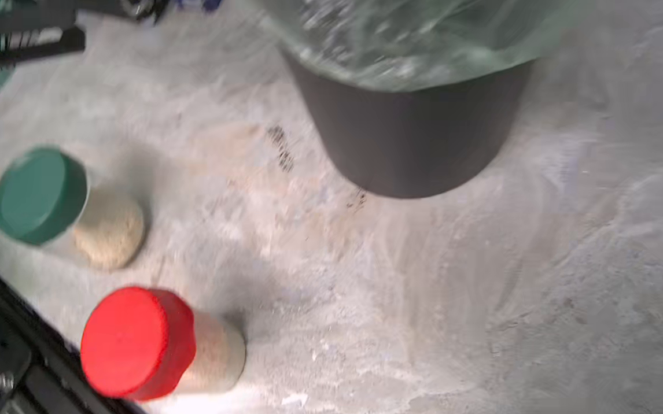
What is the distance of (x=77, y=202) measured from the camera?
31.6 centimetres

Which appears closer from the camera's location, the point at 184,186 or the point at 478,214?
the point at 478,214

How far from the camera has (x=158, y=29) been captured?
0.519 metres

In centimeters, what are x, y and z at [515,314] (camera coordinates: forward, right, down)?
(31.3, 14.1, 7.9)

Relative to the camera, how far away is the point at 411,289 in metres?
0.334

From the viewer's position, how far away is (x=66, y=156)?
0.316 metres

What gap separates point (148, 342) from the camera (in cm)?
22.9

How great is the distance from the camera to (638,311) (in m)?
0.301

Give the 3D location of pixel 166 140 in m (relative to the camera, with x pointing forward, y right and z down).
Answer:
(0.448, -0.194, -0.073)

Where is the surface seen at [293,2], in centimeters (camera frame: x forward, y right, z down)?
(17.8, -1.8, -8.3)

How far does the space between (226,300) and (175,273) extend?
0.066m

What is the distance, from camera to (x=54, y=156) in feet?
1.023

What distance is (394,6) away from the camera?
0.164 metres

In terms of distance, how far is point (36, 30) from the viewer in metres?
0.199

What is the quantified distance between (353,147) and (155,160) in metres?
0.254

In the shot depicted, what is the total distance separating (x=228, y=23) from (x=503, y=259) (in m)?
0.404

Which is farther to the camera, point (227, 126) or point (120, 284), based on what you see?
point (227, 126)

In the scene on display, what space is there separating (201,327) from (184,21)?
15.89 inches

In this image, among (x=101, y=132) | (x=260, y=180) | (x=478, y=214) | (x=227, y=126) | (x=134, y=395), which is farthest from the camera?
(x=101, y=132)

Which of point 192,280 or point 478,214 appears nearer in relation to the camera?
point 478,214

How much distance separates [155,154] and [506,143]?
1.205ft

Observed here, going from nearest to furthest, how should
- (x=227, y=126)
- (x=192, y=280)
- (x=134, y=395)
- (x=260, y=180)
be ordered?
1. (x=134, y=395)
2. (x=192, y=280)
3. (x=260, y=180)
4. (x=227, y=126)

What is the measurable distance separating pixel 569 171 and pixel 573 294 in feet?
0.320
